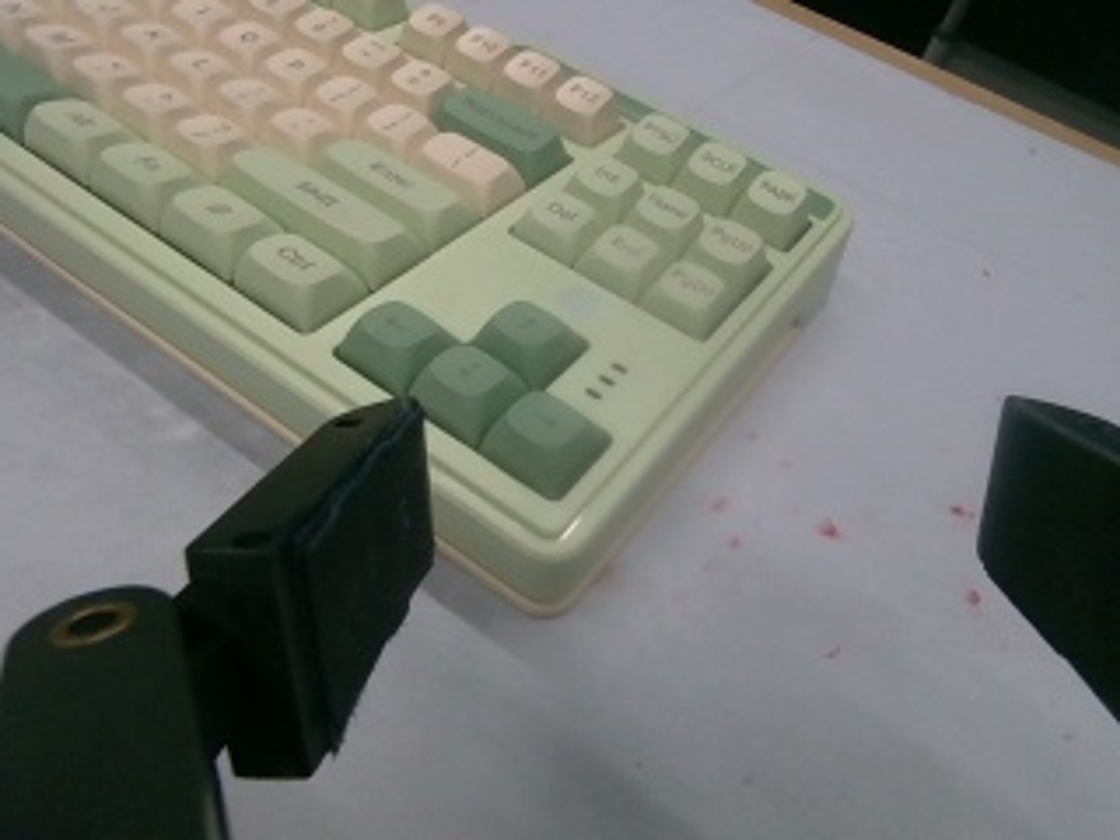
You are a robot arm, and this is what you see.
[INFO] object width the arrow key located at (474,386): 1.6 centimetres
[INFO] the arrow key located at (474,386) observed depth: 14.8 centimetres
